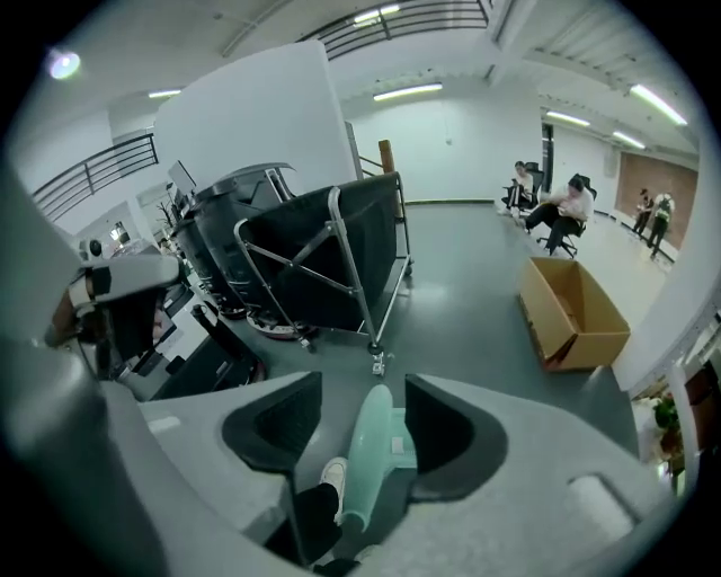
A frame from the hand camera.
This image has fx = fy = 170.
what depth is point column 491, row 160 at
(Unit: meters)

About 2.29 m.

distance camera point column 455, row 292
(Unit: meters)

About 1.13 m.

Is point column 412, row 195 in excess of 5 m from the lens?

Nope.

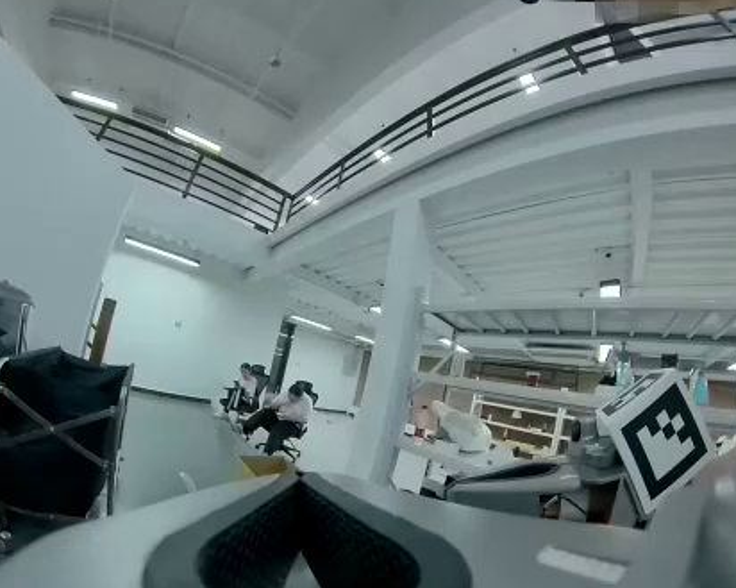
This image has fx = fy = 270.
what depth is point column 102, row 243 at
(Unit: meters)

About 1.23 m.

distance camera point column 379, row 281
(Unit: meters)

About 4.30 m.

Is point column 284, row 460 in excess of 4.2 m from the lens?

Nope.

